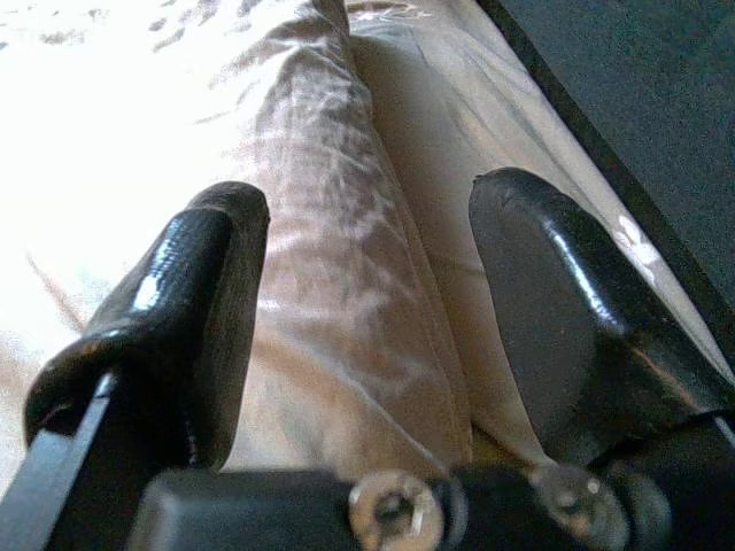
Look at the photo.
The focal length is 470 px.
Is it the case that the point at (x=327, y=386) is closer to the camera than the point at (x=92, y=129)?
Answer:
yep
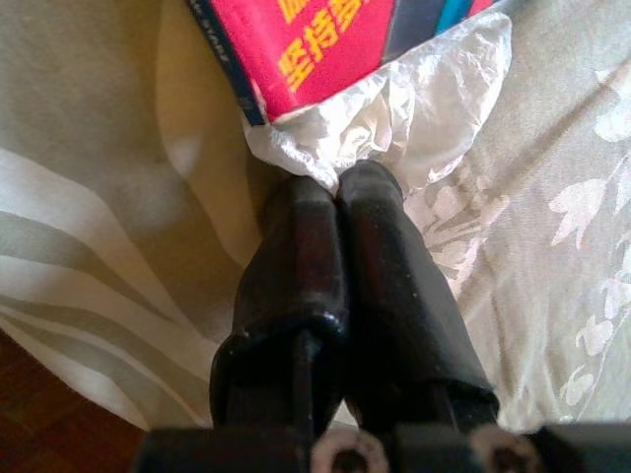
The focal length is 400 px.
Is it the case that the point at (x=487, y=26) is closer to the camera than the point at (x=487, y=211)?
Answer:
yep
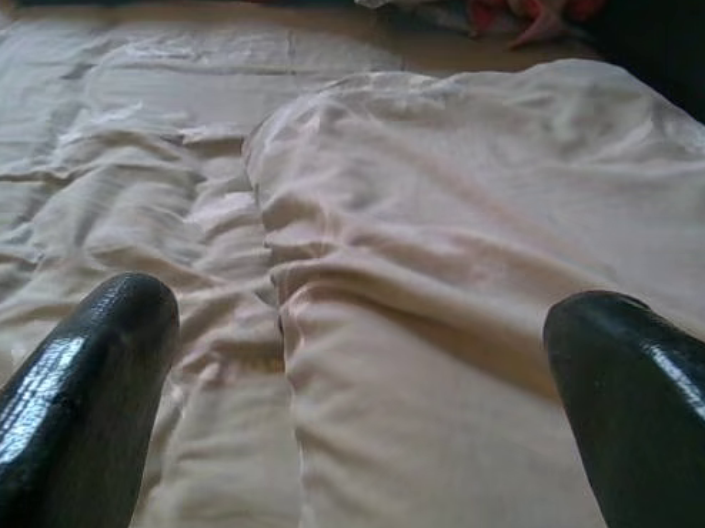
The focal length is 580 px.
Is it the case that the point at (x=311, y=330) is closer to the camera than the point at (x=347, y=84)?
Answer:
yep
